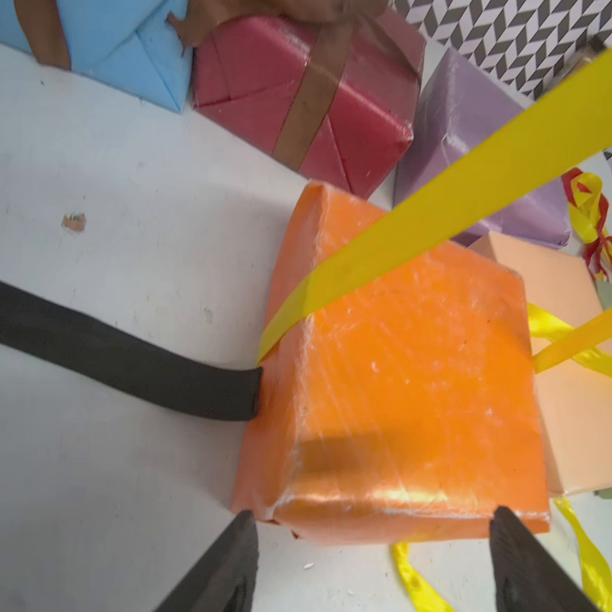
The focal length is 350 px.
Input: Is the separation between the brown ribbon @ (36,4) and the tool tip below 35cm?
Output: Yes.
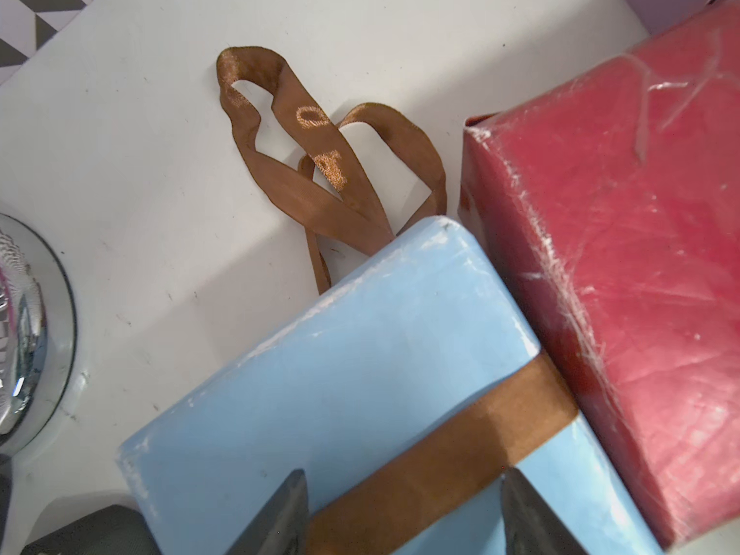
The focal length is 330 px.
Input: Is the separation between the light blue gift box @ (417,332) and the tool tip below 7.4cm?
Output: Yes.
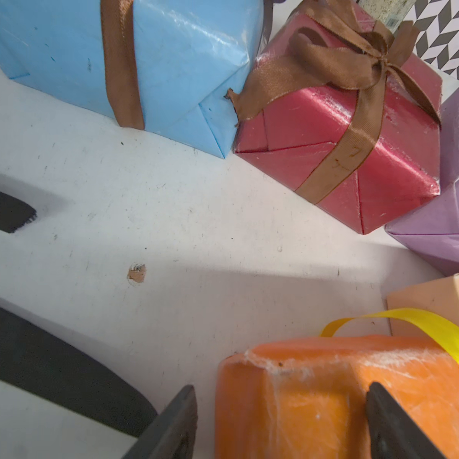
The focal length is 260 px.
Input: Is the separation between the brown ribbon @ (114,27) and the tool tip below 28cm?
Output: Yes.
